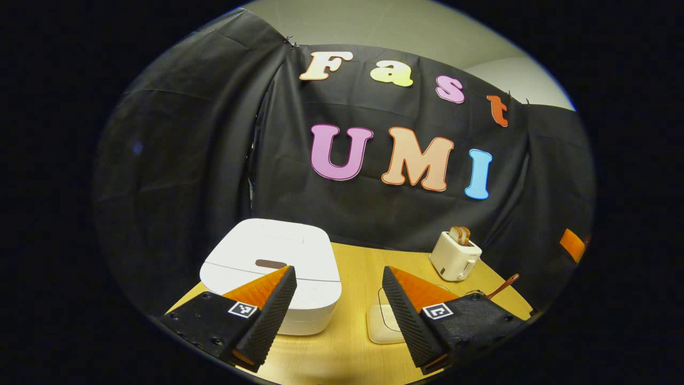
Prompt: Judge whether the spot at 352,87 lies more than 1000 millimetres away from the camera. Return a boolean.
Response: false

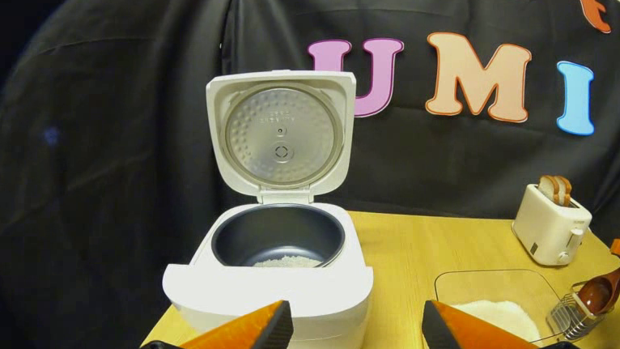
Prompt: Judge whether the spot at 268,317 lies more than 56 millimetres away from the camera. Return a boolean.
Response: true

